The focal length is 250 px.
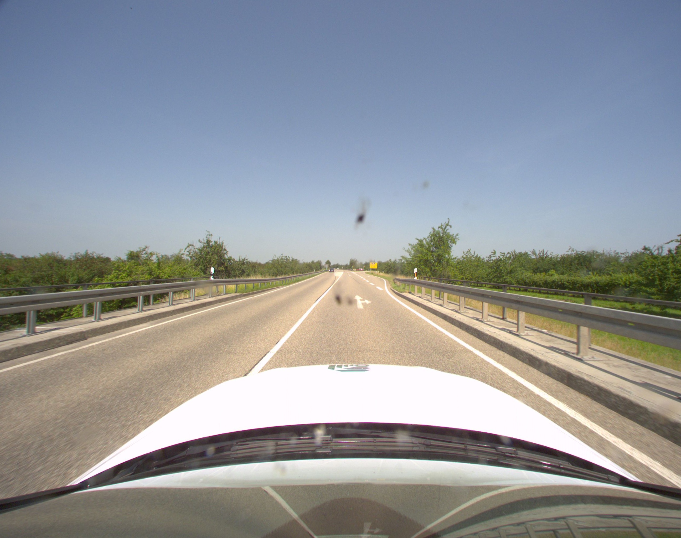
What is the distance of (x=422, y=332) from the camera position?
6.06m

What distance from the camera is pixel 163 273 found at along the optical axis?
18.9 meters

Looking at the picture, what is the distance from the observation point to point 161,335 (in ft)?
19.3

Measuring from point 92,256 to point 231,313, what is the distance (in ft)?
109

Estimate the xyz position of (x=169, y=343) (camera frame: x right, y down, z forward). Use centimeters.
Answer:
(-358, 154, 520)

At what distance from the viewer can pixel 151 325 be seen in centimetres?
675

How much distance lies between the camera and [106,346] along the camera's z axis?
499 cm

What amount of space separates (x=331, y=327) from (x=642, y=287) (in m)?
26.5

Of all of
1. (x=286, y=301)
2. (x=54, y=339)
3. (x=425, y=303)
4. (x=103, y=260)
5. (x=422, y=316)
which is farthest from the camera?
(x=103, y=260)

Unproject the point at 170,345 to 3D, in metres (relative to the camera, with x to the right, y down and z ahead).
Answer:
(-3.46, 1.52, 5.05)

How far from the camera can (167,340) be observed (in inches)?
214

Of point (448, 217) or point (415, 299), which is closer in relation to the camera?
point (415, 299)

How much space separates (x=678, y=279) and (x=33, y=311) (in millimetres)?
33044

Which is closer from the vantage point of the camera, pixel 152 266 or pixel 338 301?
pixel 338 301

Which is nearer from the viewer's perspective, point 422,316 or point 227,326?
point 227,326

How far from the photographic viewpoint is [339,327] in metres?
6.34

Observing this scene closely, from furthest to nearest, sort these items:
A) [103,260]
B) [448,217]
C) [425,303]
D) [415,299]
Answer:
[103,260], [448,217], [415,299], [425,303]

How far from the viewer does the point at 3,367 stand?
3931 millimetres

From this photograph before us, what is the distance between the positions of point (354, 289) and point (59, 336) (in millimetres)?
13855

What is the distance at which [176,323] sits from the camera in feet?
22.8

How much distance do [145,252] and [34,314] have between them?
1808 centimetres

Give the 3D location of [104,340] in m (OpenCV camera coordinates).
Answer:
(-5.17, 1.53, 5.46)

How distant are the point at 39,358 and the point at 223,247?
89.4ft
